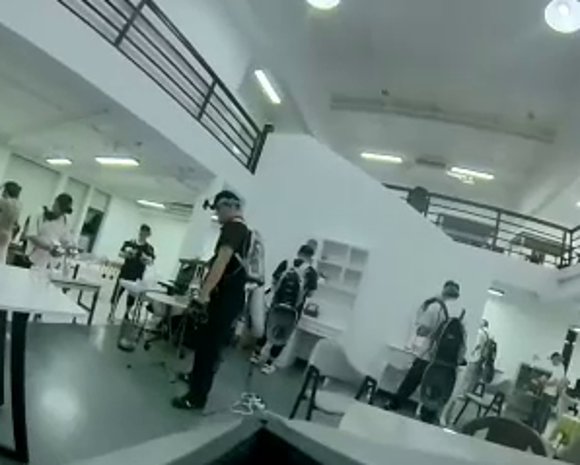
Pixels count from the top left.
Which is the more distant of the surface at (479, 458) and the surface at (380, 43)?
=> The surface at (380, 43).
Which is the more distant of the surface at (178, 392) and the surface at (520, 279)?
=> The surface at (520, 279).
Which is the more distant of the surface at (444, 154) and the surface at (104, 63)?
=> The surface at (444, 154).
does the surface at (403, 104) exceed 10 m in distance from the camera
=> No.
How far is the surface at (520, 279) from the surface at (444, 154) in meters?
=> About 3.87 m.
